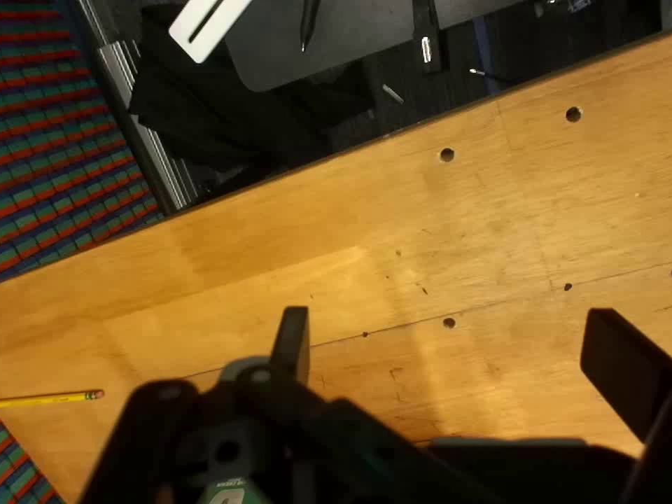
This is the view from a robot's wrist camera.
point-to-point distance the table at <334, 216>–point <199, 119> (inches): 26
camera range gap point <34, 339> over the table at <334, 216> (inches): 6
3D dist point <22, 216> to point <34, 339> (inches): 18
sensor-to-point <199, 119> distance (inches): 38
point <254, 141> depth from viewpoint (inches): 39
